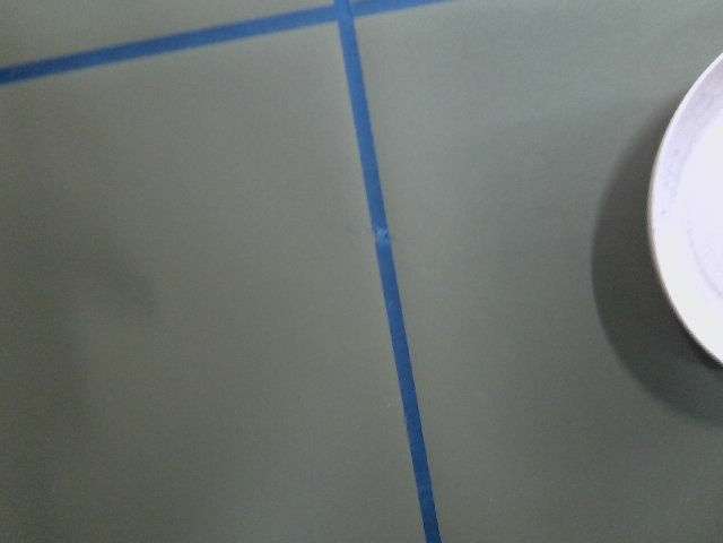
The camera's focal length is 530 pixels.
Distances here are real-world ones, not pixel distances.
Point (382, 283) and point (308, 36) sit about 16 centimeters from each other.
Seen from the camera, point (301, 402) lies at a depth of 34 centimeters.
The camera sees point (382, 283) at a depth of 34 centimeters.
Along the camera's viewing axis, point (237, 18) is 33 centimeters out.
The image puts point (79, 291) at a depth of 33 centimeters.
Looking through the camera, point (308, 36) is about 33 centimeters away.
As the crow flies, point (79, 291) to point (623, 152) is 36 centimeters.
